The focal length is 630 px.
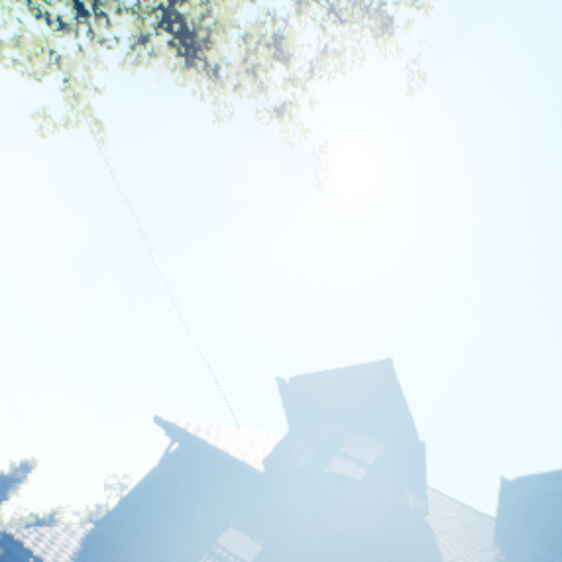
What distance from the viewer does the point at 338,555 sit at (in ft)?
32.2

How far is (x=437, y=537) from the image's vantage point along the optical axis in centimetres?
1093

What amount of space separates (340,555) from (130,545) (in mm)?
3834

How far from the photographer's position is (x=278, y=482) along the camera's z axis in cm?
1076

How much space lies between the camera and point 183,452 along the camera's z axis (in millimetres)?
12339

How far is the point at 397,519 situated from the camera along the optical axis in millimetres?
11227

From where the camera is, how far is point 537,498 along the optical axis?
10108 millimetres

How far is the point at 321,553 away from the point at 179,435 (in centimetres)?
384

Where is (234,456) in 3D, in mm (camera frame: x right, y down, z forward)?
(-861, 3448, 11676)

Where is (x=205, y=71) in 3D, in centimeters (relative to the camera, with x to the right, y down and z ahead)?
(-131, -363, 1298)

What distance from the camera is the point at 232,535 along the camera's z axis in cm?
1447

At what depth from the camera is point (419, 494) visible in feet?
38.5

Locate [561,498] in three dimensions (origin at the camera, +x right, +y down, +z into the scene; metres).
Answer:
(4.91, 3.82, 10.06)

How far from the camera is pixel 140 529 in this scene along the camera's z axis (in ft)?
36.2
